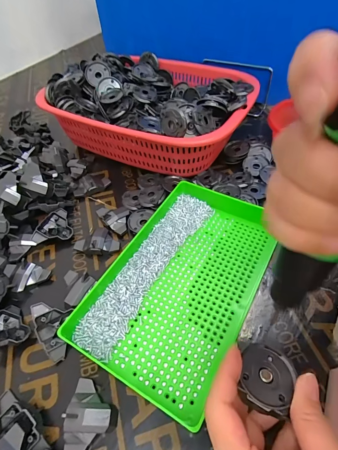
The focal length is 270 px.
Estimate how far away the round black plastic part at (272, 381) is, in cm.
19.2
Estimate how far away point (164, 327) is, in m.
0.291
